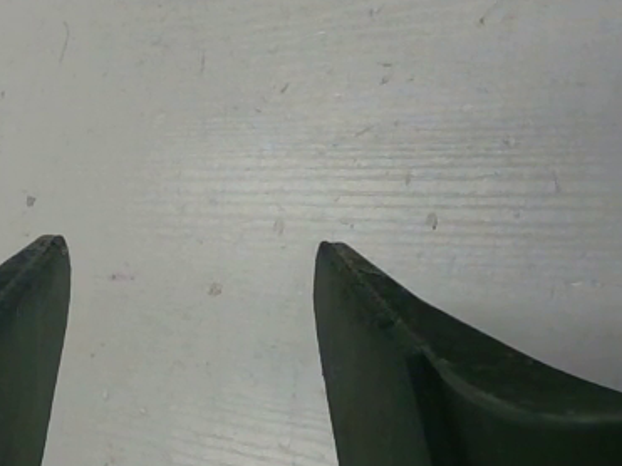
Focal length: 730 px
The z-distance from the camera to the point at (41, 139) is twenty-nine centimetres.
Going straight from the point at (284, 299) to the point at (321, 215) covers three centimetres.
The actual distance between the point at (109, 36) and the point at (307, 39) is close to nine centimetres.
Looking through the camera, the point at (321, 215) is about twenty-six centimetres away.
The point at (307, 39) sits twenty-six centimetres from the camera.
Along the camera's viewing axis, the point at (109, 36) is twenty-nine centimetres out.
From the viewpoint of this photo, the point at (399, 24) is twenty-five centimetres away.
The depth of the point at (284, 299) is twenty-six centimetres.
